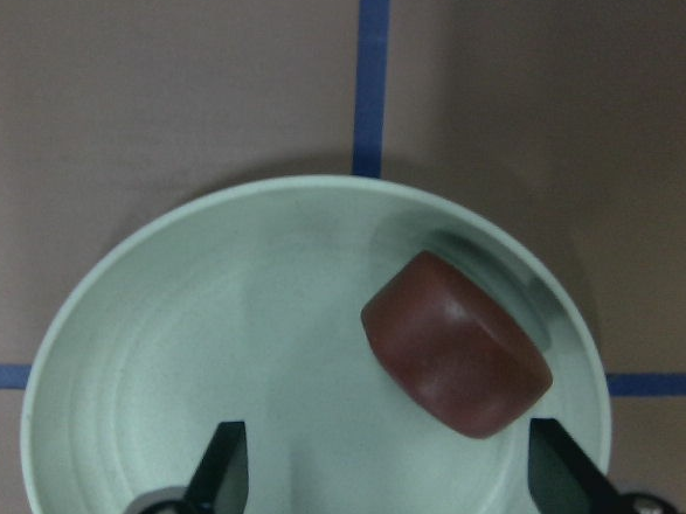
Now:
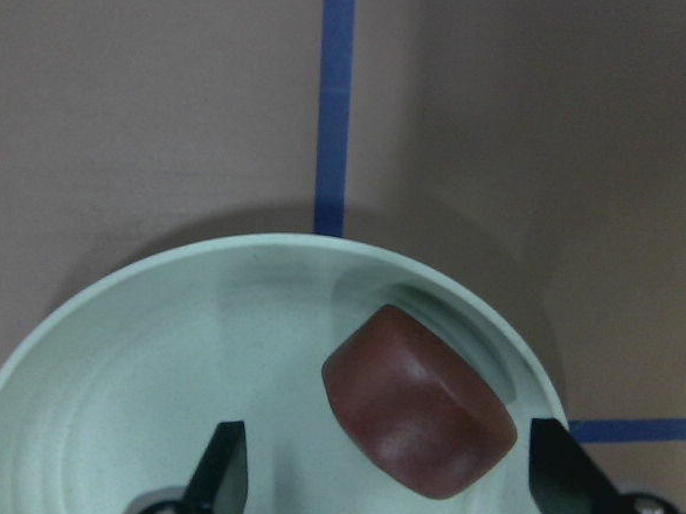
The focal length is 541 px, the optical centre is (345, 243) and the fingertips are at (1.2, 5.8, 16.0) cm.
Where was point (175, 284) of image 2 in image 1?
[220, 229]
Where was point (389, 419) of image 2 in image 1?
[429, 357]
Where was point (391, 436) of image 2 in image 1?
[431, 374]
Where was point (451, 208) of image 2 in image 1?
[488, 157]
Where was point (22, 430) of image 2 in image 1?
[78, 373]
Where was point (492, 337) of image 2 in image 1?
[529, 283]
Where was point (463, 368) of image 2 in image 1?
[500, 312]
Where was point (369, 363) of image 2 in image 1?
[408, 304]
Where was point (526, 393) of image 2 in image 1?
[562, 342]
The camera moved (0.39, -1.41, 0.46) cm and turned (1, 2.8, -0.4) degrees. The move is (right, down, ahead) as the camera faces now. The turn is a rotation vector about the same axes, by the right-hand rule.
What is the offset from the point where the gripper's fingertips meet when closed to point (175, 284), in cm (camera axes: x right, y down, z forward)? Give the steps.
Same point in image 1: (220, 229)
Lens distortion: small
Corrected for the turn = (220, 229) rotated by (-1, -2.8, 0.4) degrees = (192, 237)
Parallax in y = 237 − 284 = -47 px
Pixels from centre = 237 − 243 = -6 px
Depth = (focal length × move down − pixels from centre × move ahead) ÷ parallax = (541 × (-1.41) − (-6) × 0.46) ÷ (-47) = (-762.81 − (-2.76)) ÷ (-47) = -760.05 ÷ (-47) = 16.2 cm
Right of the camera = (x − centre x) × depth ÷ focal length = (175 − 345) × 16.2 ÷ 541 = -5.1 cm
Down from the camera = (y − centre y) × depth ÷ focal length = (284 − 243) × 16.2 ÷ 541 = 1.2 cm
From the fingertips = (right, down, depth) − fingertips = (-5.1, 1.2, 16.2) − (1.2, 5.8, 16.0) = (-6.3, -4.6, 0.2) cm
Would closing now pinch that exact spot? no
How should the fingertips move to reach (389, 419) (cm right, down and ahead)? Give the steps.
Same point in image 1: (429, 357)
Lens distortion: small
Corrected for the turn = (429, 357) rotated by (-1, -2.8, 0.4) degrees = (402, 367)
Parallax in y = 367 − 419 = -52 px
Pixels from centre = 367 − 243 = 124 px
Depth = (focal length × move down − pixels from centre × move ahead) ÷ parallax = (541 × (-1.41) − 124 × 0.46) ÷ (-52) = (-762.81 − 57.04) ÷ (-52) = -819.85 ÷ (-52) = 15.8 cm
Right of the camera = (x − centre x) × depth ÷ focal length = (389 − 345) × 15.8 ÷ 541 = 1.3 cm
Down from the camera = (y − centre y) × depth ÷ focal length = (419 − 243) × 15.8 ÷ 541 = 5.1 cm
From the fingertips = (right, down, depth) − fingertips = (1.3, 5.1, 15.8) − (1.2, 5.8, 16.0) = (0.1, -0.7, -0.2) cm
Would closing now pinch that exact spot? yes
